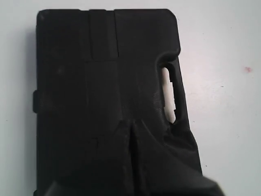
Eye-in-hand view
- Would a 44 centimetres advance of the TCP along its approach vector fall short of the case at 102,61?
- No
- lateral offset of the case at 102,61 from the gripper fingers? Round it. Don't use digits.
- Left: four centimetres
